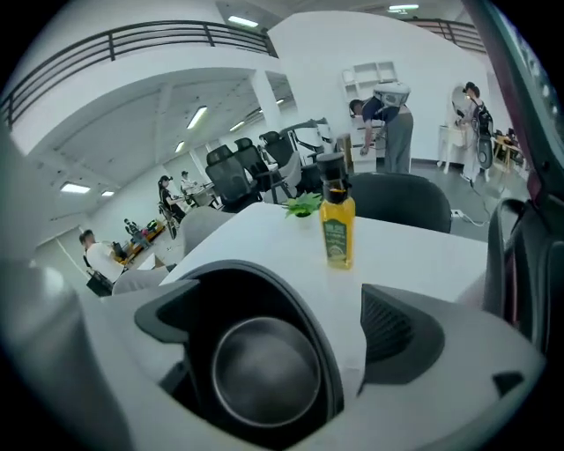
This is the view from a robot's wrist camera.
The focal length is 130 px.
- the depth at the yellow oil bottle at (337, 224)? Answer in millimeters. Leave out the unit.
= 182
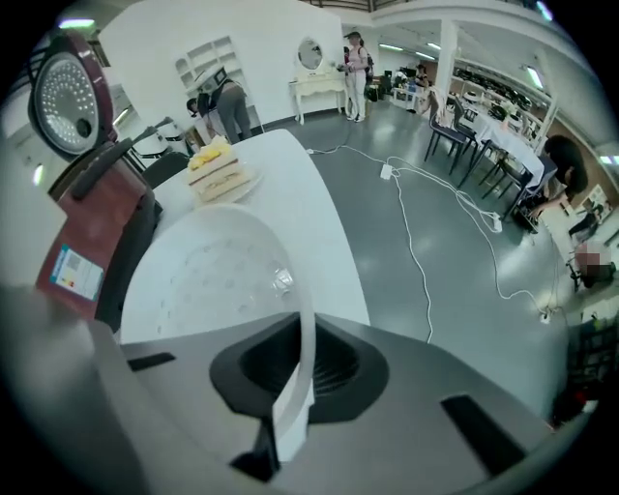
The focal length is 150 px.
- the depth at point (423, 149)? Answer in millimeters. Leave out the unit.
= 1452
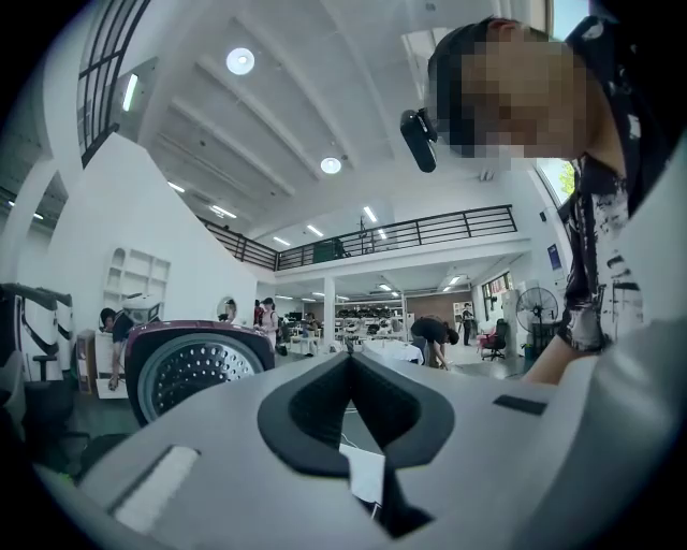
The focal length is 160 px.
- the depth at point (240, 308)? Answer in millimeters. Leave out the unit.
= 3130
